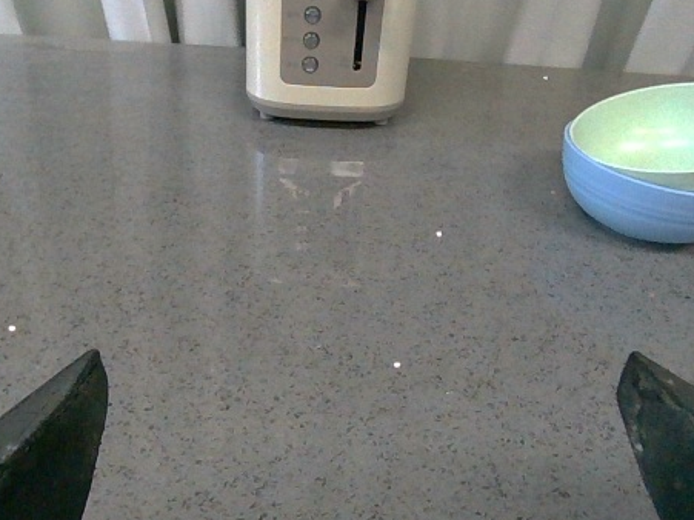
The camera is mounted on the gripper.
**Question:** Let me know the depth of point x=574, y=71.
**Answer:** 31.3 inches.

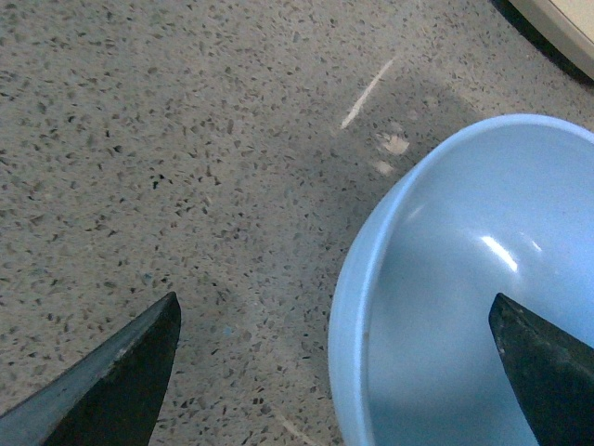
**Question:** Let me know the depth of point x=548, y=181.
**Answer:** 5.0 inches.

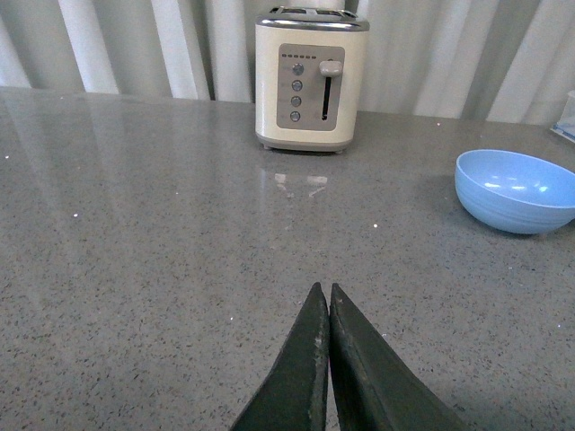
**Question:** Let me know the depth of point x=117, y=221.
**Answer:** 14.9 inches.

